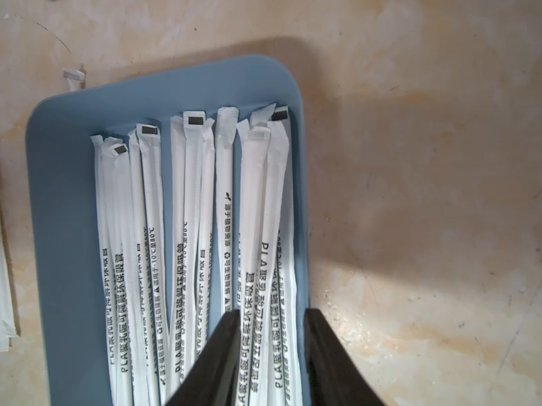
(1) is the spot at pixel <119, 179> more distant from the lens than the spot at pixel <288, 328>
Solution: yes
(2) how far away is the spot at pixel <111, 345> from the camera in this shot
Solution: about 190 millimetres
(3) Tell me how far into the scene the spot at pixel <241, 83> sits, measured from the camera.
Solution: about 132 millimetres
